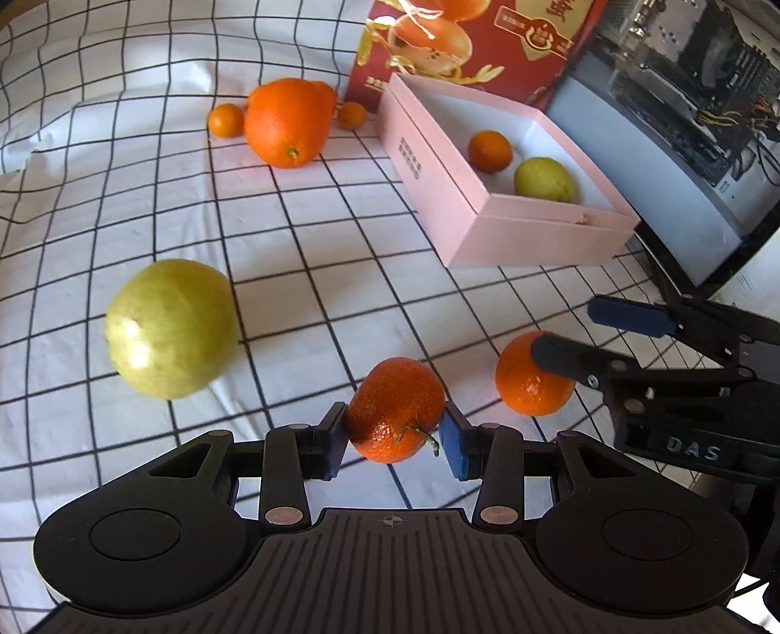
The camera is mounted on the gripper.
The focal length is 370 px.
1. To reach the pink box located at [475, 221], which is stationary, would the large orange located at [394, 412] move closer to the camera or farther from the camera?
farther
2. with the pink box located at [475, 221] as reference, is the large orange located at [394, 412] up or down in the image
down
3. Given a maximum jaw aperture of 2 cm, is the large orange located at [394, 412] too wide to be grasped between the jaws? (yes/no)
yes
